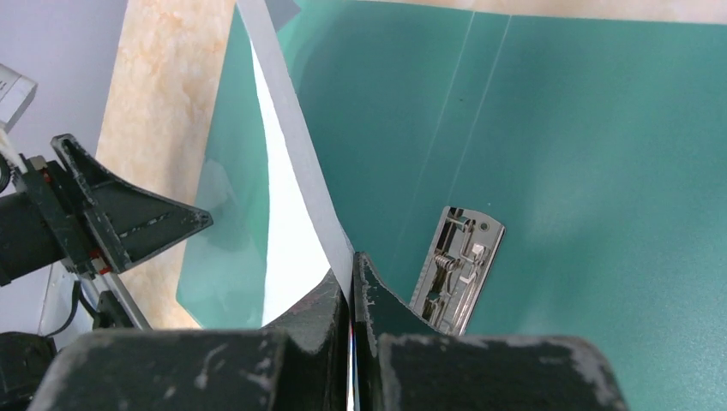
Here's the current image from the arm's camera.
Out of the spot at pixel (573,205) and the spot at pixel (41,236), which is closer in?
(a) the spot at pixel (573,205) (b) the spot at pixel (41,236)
a
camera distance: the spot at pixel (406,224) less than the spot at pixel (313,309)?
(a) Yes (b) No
b
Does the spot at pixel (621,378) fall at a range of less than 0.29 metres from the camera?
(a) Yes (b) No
a
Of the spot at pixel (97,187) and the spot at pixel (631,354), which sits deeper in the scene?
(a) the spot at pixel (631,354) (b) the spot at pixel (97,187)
b
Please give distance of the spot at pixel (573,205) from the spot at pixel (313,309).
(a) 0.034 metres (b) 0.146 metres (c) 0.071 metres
b
